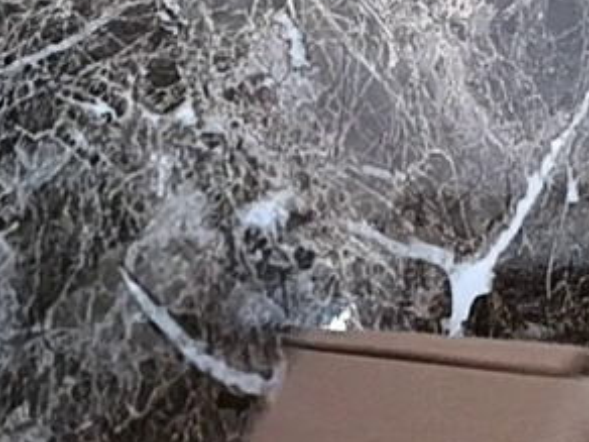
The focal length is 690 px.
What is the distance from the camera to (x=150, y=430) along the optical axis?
15.2 cm

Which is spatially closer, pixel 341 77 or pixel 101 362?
pixel 101 362

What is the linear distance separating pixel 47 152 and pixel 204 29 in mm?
51

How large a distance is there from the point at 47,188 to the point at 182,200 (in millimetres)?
32

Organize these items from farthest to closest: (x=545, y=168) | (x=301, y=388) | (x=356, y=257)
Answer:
(x=545, y=168) → (x=356, y=257) → (x=301, y=388)

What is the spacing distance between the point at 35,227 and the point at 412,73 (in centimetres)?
11.4

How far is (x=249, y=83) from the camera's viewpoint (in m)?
0.17

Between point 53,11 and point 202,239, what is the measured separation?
6.5cm

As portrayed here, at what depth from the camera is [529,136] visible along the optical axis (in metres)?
0.22

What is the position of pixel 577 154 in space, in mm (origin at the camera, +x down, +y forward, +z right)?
(-24, 227, 98)

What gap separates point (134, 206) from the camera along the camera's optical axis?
0.16 metres

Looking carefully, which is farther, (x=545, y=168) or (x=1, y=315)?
(x=545, y=168)

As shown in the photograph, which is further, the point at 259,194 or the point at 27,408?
the point at 259,194

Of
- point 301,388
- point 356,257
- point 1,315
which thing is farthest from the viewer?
point 356,257

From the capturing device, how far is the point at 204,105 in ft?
0.55

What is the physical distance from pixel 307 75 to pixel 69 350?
0.304ft

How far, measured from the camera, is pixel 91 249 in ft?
0.49

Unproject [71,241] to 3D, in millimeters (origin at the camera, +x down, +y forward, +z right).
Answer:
(4, 149, -50)

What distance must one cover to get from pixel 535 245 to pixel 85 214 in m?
0.14

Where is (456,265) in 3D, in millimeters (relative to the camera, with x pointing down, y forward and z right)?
(12, 196, 47)

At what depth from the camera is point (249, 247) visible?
0.17m

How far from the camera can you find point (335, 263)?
178 mm

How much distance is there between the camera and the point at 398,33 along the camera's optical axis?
197 millimetres
